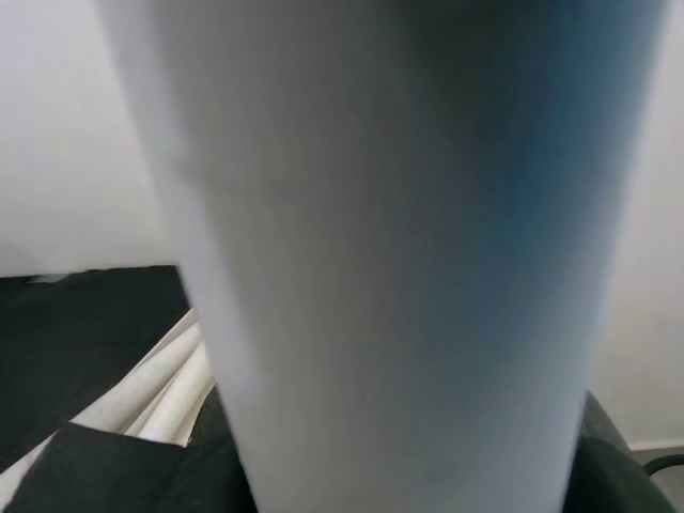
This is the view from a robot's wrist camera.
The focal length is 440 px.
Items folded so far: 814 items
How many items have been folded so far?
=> So far, 814 items have been folded.
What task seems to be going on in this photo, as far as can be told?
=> Unclear, possibly handling fabric
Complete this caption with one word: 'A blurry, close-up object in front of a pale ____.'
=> wall
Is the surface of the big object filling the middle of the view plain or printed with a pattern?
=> Plain, no printed pattern
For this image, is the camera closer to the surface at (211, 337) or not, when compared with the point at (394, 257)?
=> Nope.
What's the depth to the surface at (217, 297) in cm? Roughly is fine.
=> ~7 cm.
